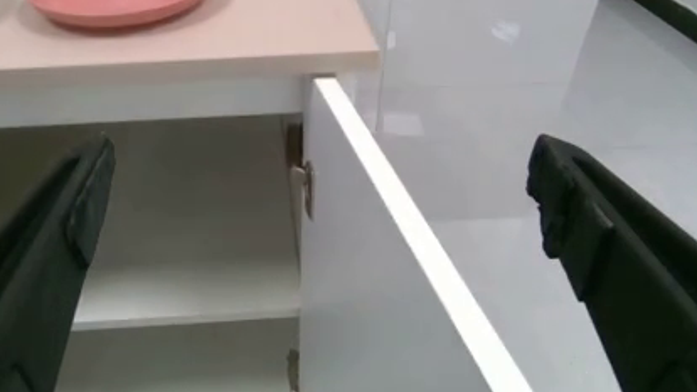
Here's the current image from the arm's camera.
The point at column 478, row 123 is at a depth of 1275 mm.
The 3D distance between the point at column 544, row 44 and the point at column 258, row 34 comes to 884 mm.
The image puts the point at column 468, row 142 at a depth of 1308 mm.
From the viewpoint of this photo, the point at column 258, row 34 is 428 mm away.
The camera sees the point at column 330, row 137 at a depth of 407 mm.
